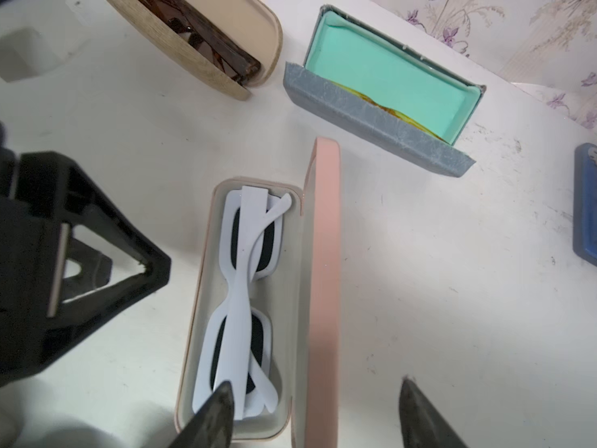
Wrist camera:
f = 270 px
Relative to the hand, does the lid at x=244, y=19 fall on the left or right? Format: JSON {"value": "left"}
